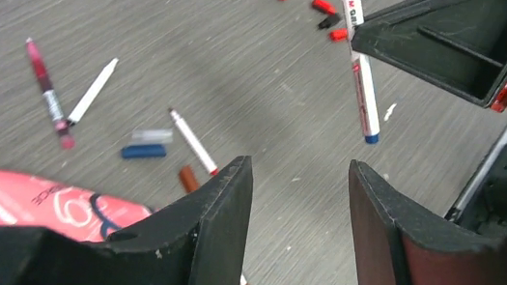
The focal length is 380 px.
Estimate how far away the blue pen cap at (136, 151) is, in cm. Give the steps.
Physical span ≈ 4.2 cm
Edge pixels: (121, 152), (165, 150)
Apparent span = √((165 − 121)² + (152 − 150)²) = 44 px
Depth = focal length × physical span / apparent span = 380 × 4.2 / 44 = 36.3 cm
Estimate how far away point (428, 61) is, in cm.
20.9
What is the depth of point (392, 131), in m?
0.515
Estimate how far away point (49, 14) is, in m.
0.394
